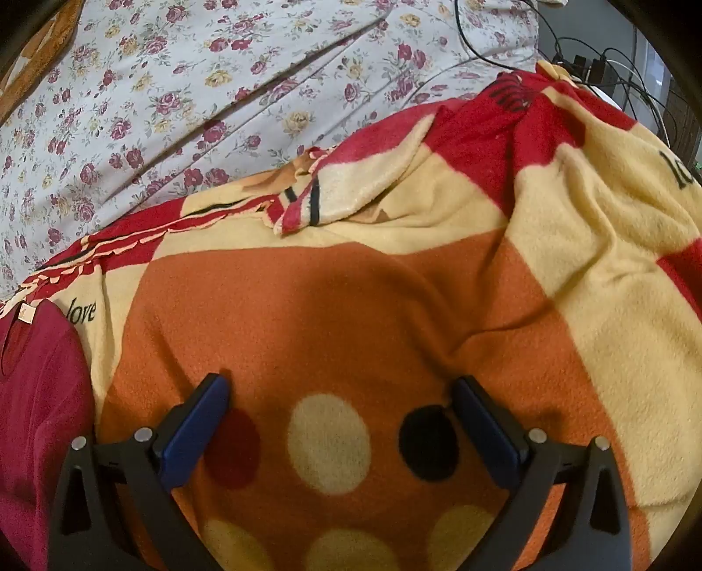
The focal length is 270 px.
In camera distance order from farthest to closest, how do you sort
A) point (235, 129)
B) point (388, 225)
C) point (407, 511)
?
point (235, 129) → point (388, 225) → point (407, 511)

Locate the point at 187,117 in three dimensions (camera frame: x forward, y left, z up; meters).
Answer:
(0.184, 0.147, 0.177)

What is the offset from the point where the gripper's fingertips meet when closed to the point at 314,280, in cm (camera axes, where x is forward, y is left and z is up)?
(1.2, 1.4, 4.7)

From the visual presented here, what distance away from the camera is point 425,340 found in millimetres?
114

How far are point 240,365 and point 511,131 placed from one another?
201 mm

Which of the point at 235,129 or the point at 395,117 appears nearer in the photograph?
the point at 395,117

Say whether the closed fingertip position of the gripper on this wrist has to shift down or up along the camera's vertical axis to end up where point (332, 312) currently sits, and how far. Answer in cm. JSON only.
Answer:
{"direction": "up", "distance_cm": 3.0}

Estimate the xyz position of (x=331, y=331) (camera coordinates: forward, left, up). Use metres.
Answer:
(0.120, 0.004, -0.014)

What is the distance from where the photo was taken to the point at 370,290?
5.29 inches

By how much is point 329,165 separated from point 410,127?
0.064 meters

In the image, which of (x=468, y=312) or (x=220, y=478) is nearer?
(x=220, y=478)

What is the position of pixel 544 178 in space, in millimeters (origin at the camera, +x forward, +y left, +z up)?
(97, -105, 62)

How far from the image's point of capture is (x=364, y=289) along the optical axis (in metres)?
0.136

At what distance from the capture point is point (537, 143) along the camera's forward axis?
10.4 centimetres

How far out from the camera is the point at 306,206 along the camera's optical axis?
0.163m

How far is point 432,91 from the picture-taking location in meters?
0.204

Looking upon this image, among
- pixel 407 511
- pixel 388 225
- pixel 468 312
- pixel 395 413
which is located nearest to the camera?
pixel 407 511

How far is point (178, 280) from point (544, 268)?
0.203 metres

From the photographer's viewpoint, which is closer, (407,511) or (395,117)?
(407,511)

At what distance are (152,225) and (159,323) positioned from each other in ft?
0.491

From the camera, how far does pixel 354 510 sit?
7.0 cm

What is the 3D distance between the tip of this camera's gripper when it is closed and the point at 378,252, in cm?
7.0

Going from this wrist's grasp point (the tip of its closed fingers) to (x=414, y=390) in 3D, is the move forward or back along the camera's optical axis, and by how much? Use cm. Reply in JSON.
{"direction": "back", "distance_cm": 2.9}

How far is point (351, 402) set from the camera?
9.8cm

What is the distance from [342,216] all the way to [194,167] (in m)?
0.174

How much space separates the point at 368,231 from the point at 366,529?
0.505 feet

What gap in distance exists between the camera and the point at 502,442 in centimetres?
6.3
